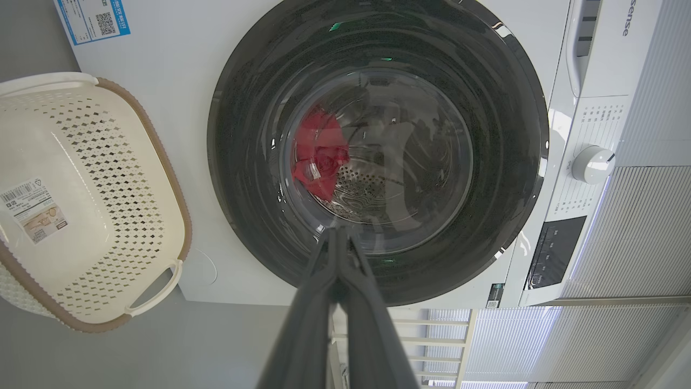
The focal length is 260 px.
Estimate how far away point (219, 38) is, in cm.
32.5
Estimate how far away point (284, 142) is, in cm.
39.7
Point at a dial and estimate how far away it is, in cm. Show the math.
Pixel: (591, 163)
Opposite edges: (586, 183), (598, 146)
Span in pixels = √((598 - 586)² + (183 - 146)²) = 39 px
Real span ≈ 5.3 cm
Depth = focal length · real span / span in pixels = 260 · 5.3 / 39 = 35.3 cm
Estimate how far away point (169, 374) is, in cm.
53.8
